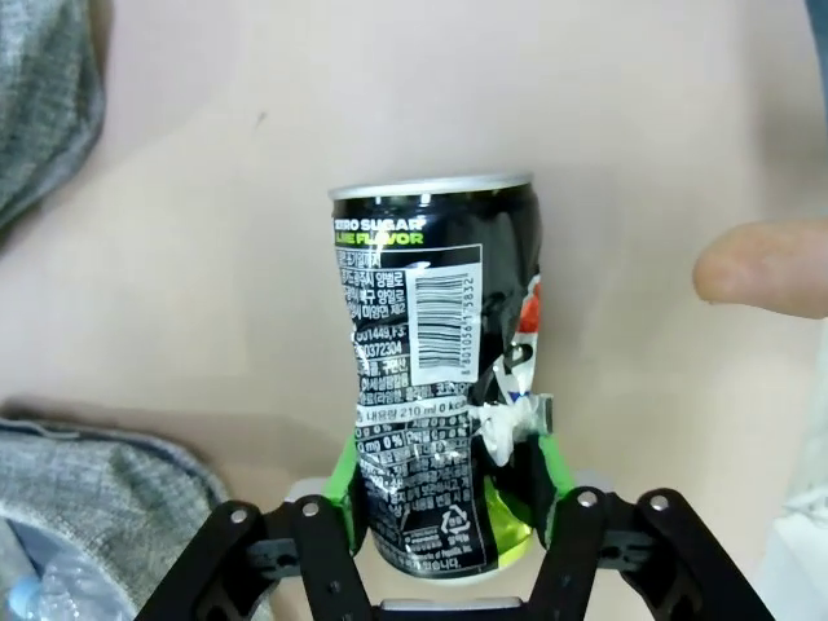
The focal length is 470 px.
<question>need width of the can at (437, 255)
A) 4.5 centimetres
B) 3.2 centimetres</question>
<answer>A</answer>
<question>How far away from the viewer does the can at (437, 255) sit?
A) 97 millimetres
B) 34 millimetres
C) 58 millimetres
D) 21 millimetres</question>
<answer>A</answer>
